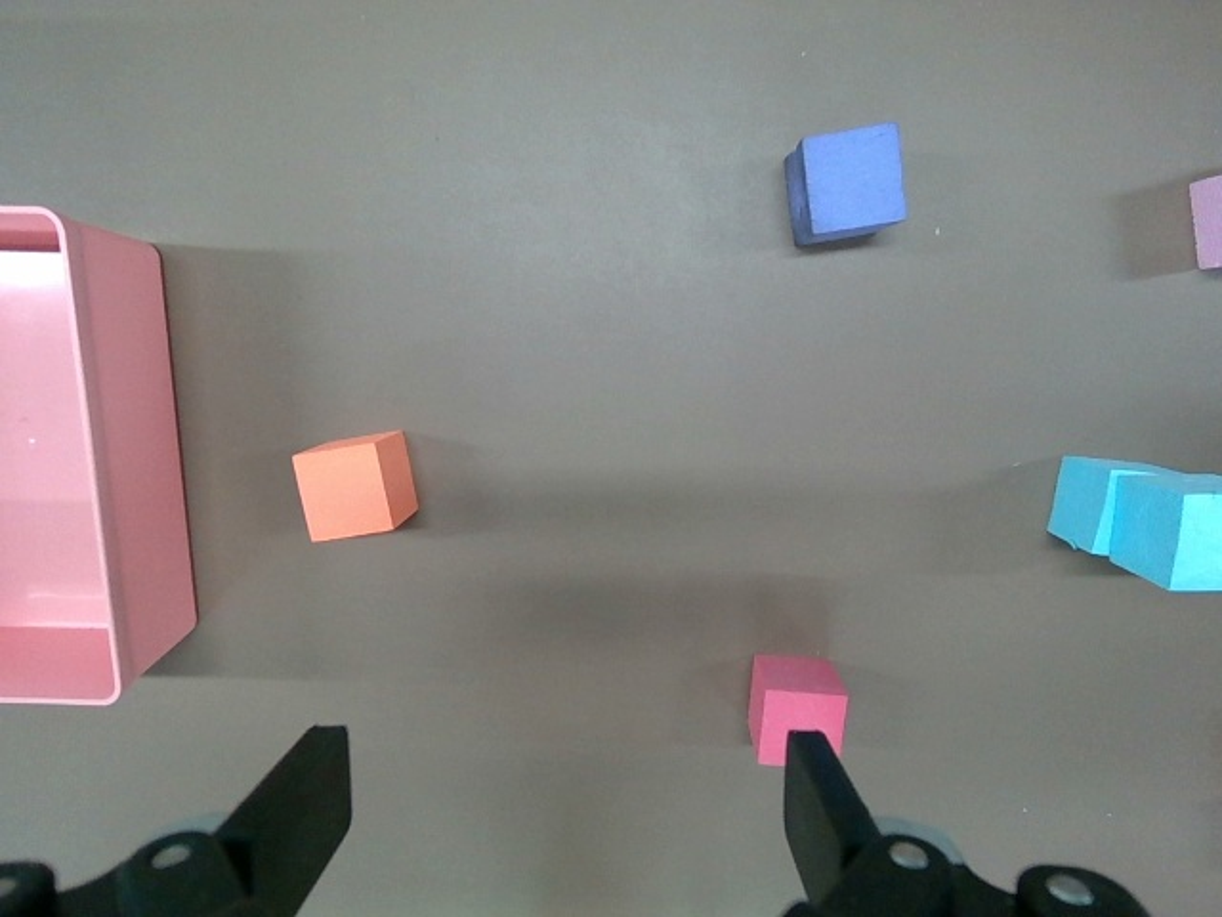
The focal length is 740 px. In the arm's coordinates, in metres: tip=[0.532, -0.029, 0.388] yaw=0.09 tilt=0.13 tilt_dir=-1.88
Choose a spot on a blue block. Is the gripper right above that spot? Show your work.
Blue block: at (842, 176)
Where the gripper would land: (630, 438)
Error right in the image ≈ 0.137 m
Error up in the image ≈ 0.172 m
Image right, in the arm's axes = (cos(yaw), sin(yaw)) = (cos(0.09), sin(0.09)) = (0.996, 0.090)
Image up, in the arm's axes = (-sin(yaw), cos(yaw)) = (-0.090, 0.996)
Move = error right · image right + error up · image up = 0.137 · (0.996, 0.090) + 0.172 · (-0.090, 0.996) = (0.121, 0.184) m
Goal = tip + move = (0.532, -0.029) + (0.121, 0.184) = (0.653, 0.155) m
Length of the move = √(0.121² + 0.184²) = 0.220 m
Lined up (within 0.02 m)? 0.220 ≥ 0.02, so no
